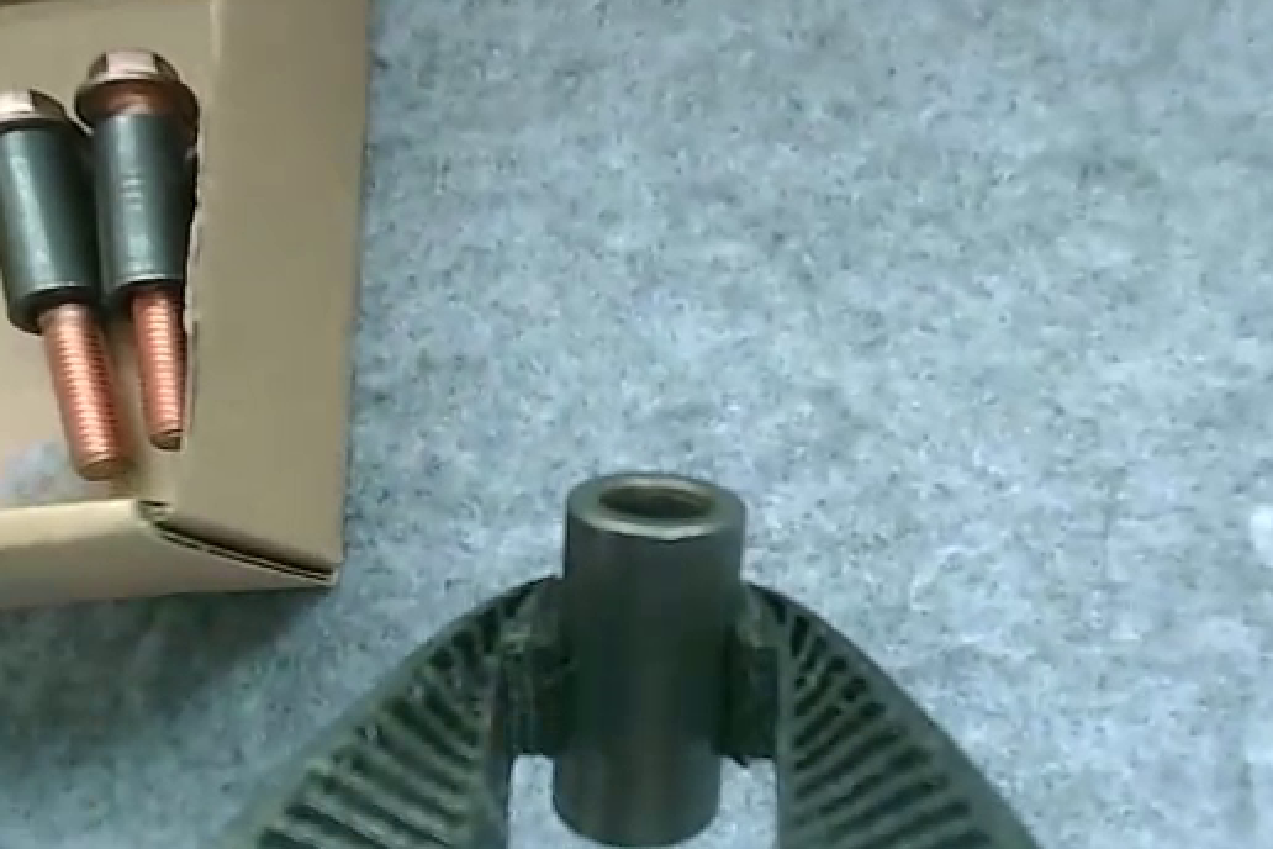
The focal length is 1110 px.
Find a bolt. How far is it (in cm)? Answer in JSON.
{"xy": [25, 141], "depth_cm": 20.0}
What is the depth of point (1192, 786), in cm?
15.6
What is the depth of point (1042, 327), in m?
0.178
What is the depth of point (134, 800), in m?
0.182
